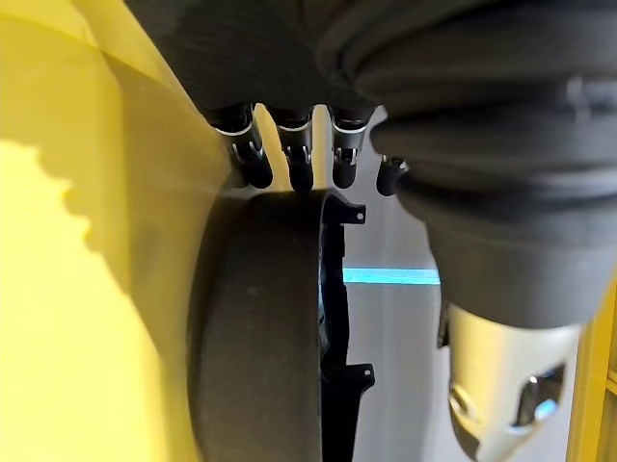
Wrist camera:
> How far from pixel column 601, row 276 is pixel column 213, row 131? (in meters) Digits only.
0.14
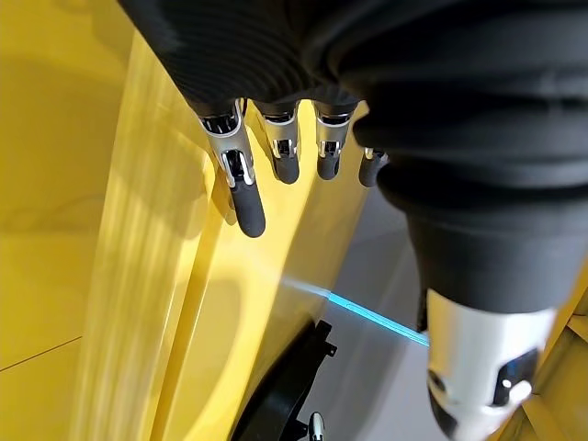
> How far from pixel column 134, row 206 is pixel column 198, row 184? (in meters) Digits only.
0.03
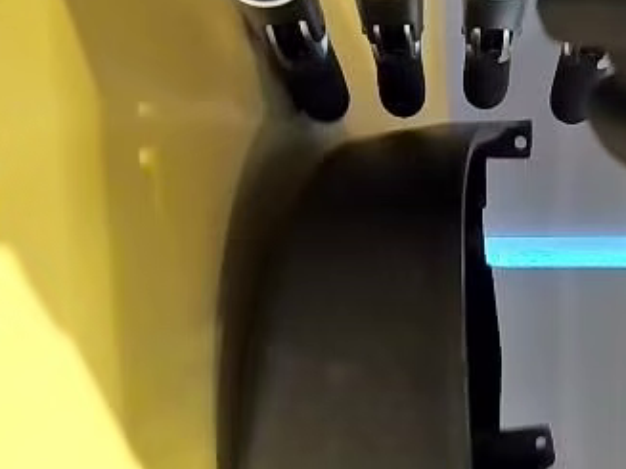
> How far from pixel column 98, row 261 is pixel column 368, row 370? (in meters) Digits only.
0.06
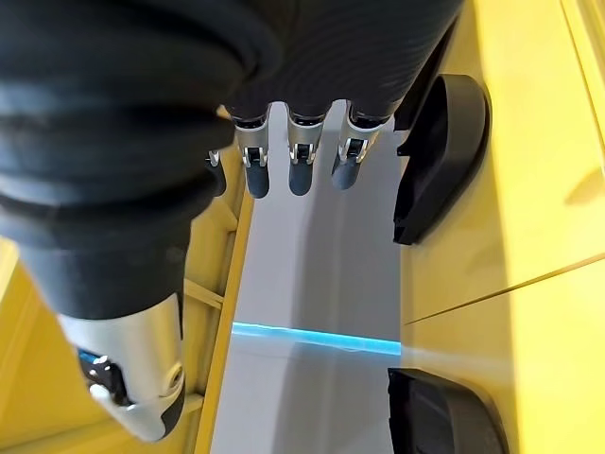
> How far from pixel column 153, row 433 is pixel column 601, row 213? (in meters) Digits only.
0.22
